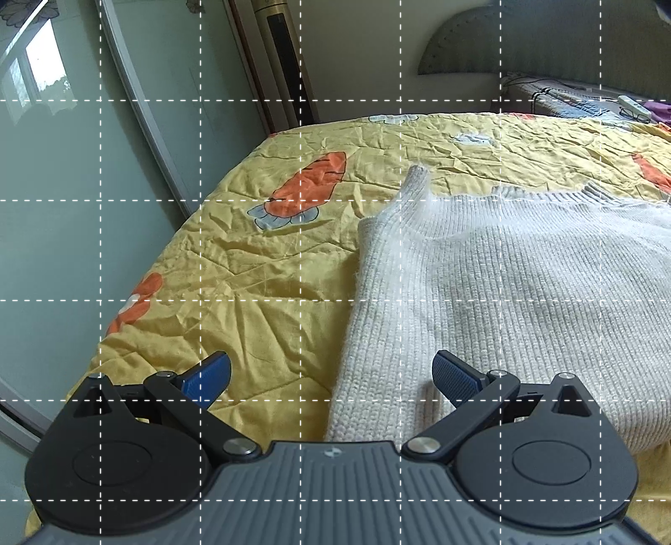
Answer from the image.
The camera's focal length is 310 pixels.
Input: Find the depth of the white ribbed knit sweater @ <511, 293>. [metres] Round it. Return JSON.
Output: {"estimate_m": 0.18}
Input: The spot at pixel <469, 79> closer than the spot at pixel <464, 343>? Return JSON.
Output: {"estimate": false}
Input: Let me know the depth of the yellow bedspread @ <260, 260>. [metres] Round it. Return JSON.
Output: {"estimate_m": 0.30}
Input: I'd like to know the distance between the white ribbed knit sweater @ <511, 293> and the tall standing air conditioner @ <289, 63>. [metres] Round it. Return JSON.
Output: {"estimate_m": 1.20}
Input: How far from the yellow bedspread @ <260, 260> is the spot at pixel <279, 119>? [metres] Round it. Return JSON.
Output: {"estimate_m": 1.26}
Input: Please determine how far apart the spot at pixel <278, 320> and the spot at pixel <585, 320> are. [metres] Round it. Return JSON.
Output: {"estimate_m": 0.22}
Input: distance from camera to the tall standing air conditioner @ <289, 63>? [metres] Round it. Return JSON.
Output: {"estimate_m": 0.99}
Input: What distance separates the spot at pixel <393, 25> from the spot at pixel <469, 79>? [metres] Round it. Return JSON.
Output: {"estimate_m": 0.41}
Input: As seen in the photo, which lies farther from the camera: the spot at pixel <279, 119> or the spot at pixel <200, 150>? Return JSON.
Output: {"estimate": "spot at pixel <279, 119>"}
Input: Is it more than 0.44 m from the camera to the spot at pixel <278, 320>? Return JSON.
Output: {"estimate": false}
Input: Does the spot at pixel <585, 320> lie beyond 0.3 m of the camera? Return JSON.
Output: {"estimate": false}
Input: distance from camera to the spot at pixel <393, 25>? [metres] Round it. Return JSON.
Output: {"estimate_m": 0.97}
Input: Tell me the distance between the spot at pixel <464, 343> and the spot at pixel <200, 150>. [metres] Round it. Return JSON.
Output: {"estimate_m": 0.99}
